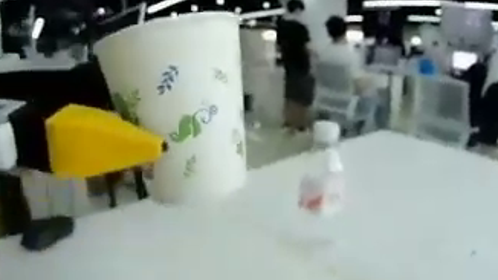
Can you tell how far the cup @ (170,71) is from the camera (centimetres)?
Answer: 12.9 centimeters.
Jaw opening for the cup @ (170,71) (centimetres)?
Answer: 5.2 centimeters.
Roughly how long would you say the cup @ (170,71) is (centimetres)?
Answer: 8.2 centimeters.
